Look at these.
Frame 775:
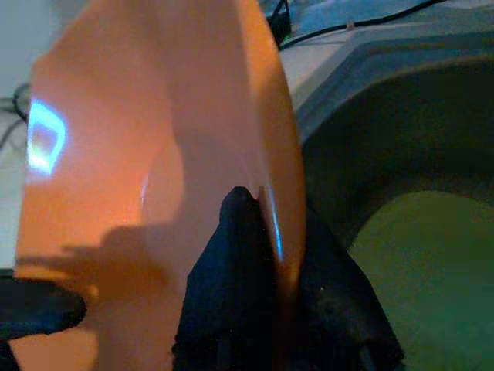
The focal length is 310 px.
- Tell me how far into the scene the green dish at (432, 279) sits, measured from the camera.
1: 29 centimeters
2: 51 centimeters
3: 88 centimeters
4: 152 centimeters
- 1
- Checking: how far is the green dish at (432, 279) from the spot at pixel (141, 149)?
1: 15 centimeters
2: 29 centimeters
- 2
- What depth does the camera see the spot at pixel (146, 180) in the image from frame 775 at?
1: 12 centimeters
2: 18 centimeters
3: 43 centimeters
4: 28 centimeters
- 2
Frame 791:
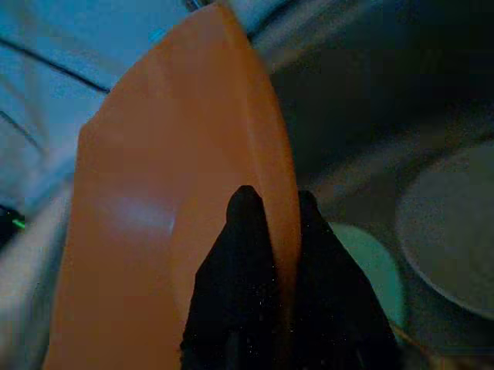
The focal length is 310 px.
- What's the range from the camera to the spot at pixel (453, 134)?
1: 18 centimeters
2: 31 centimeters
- 2
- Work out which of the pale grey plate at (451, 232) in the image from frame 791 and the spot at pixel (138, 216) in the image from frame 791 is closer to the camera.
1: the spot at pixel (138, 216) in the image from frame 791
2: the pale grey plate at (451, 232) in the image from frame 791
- 1
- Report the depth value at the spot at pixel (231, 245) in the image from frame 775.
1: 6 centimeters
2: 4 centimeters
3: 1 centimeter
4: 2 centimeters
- 1
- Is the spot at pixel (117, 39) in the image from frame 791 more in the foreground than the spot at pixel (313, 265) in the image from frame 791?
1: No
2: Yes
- 1
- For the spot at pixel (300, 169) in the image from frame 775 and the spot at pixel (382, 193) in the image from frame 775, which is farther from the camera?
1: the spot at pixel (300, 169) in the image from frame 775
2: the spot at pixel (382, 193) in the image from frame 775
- 2
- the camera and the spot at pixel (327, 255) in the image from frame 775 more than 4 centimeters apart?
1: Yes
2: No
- 1
